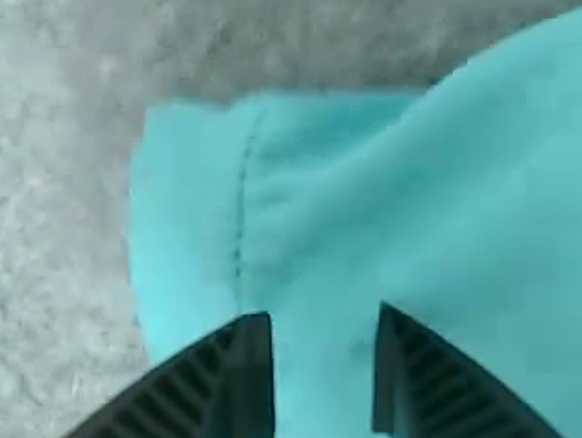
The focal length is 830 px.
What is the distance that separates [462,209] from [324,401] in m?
0.043

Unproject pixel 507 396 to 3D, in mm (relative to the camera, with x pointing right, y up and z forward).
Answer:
(28, -23, 108)

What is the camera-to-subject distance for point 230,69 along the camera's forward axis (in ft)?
0.531

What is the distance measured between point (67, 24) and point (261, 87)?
0.134 feet

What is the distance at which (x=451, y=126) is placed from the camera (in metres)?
0.141

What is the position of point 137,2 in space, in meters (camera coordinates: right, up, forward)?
(-0.030, 0.042, 0.163)

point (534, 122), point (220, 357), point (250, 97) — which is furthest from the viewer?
point (250, 97)

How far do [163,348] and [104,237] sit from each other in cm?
3.2

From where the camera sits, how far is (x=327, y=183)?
0.473ft

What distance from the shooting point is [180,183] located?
0.490ft

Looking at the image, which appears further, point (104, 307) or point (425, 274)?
point (104, 307)

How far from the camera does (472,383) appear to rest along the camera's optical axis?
0.368 feet

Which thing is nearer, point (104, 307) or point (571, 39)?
point (571, 39)

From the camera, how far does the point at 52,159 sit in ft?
0.562

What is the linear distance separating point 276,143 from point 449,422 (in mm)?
61

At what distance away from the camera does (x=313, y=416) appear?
152mm

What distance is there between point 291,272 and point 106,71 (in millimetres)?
57

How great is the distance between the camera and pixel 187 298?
0.150m

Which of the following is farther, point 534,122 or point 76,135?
point 76,135

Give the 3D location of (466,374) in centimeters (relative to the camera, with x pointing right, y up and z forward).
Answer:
(2.4, -2.1, 11.4)

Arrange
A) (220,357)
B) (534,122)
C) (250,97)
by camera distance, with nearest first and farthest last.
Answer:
1. (220,357)
2. (534,122)
3. (250,97)

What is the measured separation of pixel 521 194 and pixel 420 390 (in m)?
0.047

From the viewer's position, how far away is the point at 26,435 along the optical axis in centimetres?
18.3
